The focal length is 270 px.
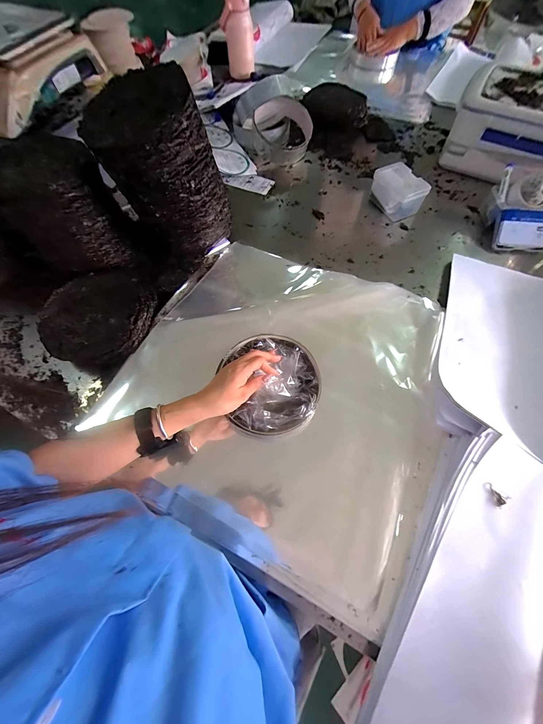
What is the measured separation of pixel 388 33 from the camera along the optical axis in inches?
42.03

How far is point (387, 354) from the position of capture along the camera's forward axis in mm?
531

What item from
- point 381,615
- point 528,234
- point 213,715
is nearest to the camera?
point 213,715

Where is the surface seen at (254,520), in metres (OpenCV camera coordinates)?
(-0.028, 0.254, 0.434)

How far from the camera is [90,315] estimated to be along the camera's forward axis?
0.55 meters

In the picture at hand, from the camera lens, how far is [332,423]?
489 millimetres

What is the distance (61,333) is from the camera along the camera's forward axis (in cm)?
53.6

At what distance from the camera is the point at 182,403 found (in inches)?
15.93

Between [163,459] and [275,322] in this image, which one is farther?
[275,322]

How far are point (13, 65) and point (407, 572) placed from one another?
4.053 ft

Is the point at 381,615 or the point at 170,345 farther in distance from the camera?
the point at 170,345

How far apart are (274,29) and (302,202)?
1224 millimetres

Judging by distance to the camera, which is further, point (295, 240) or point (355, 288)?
point (295, 240)

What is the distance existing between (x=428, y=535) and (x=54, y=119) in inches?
48.56

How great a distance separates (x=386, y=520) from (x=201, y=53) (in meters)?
1.67

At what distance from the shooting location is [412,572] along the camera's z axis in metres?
0.39

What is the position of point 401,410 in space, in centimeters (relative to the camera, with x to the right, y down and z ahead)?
(23.5, 8.8, 49.0)

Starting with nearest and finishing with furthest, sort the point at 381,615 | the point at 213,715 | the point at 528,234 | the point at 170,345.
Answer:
the point at 213,715
the point at 381,615
the point at 170,345
the point at 528,234

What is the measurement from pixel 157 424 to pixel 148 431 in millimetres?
14

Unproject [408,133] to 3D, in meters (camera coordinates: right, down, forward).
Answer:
(0.454, -0.758, 0.896)

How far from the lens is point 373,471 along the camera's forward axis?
450 mm

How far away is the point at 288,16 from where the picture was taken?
1.27 meters

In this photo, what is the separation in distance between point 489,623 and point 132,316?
2.390 feet
